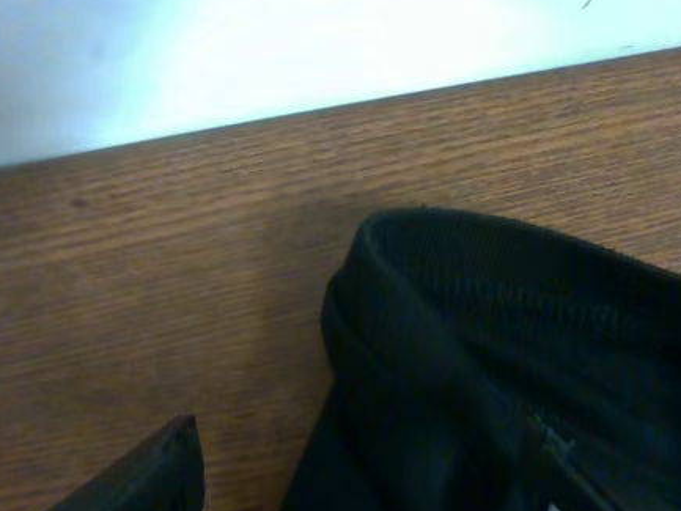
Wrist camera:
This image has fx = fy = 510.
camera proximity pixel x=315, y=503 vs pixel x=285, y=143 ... pixel x=315, y=503
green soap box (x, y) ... green soap box not found
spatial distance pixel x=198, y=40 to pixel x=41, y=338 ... 81 millimetres
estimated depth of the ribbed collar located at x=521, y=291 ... 116 millimetres
